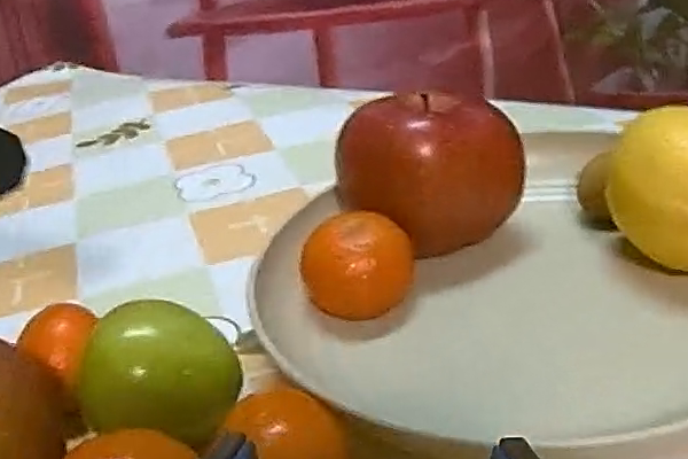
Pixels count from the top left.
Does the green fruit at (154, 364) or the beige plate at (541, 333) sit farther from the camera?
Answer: The farther one is the beige plate.
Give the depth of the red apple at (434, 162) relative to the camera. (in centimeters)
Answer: Approximately 29.3 centimeters.
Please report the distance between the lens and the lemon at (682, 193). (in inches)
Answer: It's roughly 10.4 inches from the lens.
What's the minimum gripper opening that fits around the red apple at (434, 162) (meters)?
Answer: Close to 0.069 meters.
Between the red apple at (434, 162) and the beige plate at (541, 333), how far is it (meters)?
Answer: Somewhere around 0.069 meters.
